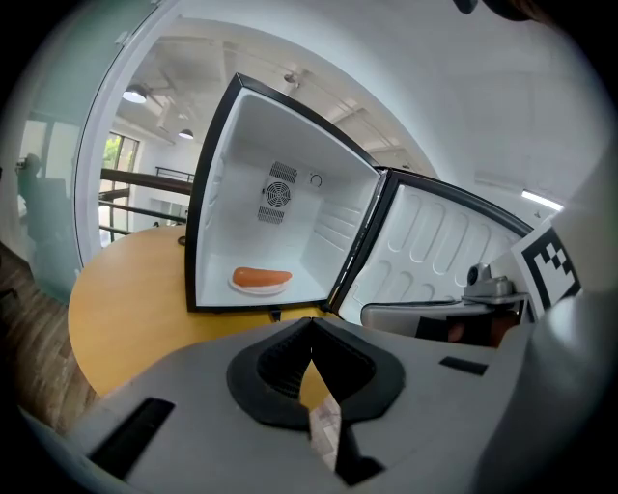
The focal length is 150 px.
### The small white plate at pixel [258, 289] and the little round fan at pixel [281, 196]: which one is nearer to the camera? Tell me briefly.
The small white plate, by the look of it.

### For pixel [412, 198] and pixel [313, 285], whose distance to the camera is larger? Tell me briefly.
Farther: pixel [313, 285]

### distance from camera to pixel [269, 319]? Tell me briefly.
Maybe 362 millimetres.

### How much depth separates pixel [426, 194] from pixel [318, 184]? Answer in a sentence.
Pixel [318, 184] sits 231 millimetres further back.

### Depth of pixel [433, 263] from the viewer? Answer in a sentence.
It's roughly 278 millimetres from the lens.

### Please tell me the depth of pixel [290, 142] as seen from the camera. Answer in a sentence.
It's 314 millimetres away.

